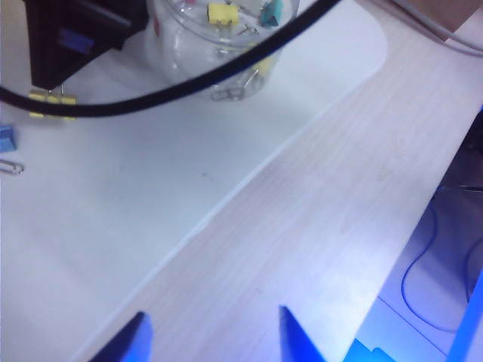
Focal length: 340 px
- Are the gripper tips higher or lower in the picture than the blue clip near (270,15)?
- lower
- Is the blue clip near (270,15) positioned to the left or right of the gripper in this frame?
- right
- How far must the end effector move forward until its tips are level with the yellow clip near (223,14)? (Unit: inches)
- 10 in
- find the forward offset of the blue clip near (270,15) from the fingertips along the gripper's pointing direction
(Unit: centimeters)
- 27 cm
